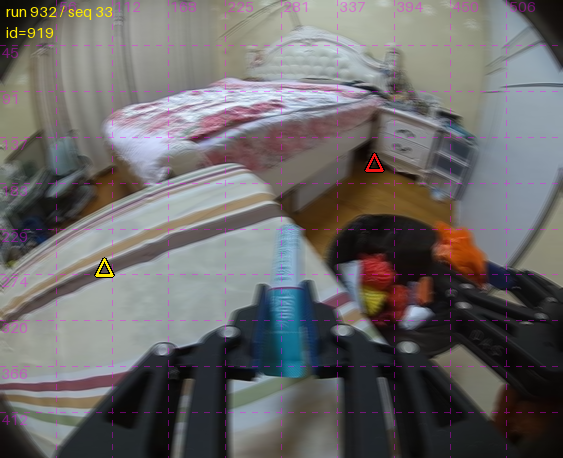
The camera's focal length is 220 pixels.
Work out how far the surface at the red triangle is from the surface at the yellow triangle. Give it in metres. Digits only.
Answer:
1.953
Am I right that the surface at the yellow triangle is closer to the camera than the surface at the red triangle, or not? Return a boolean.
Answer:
True
